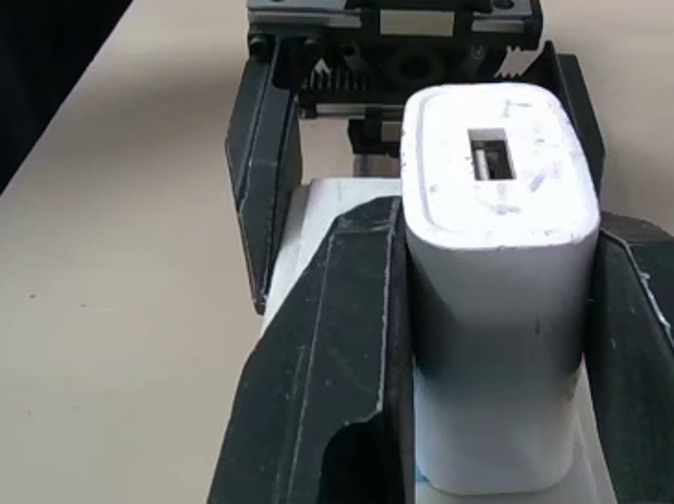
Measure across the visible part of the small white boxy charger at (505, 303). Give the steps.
Actual span ≈ 5.6 cm
Edges: (494, 83), (516, 491)
Span in the image = √((516 − 494)² + (491 − 83)²) = 409 px
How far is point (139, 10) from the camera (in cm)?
38.1
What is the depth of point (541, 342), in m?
0.087
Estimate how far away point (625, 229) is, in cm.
8.4
